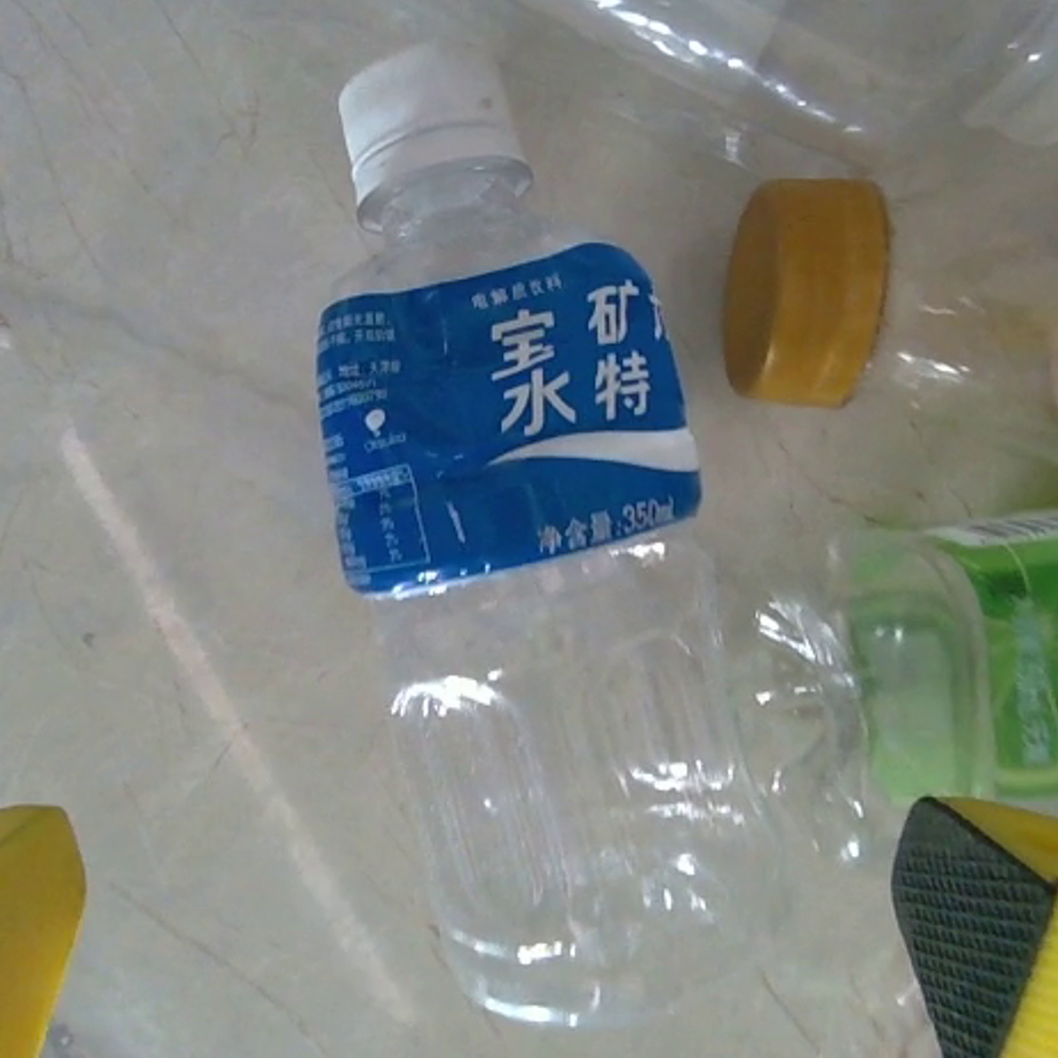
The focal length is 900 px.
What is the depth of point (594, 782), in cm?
13.7
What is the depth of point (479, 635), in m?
0.14
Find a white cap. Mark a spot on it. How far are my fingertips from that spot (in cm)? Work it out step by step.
Where the fingertips would meet: at (489, 850), depth ≈ 9.3 cm
White cap: at (427, 108), depth ≈ 15.2 cm
Forward = object depth - fingertip depth = 15.2 - 9.3 = 5.9 cm
Right of the fingertips ≈ -1.0 cm
Down from the fingertips ≈ -10.3 cm
Straight-line distance = sqrt(forward^2 + right^2 + down^2) = sqrt(5.9^2 + (-1.0)^2 + (-10.3)^2) = 11.9 cm
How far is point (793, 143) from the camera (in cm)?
18.5
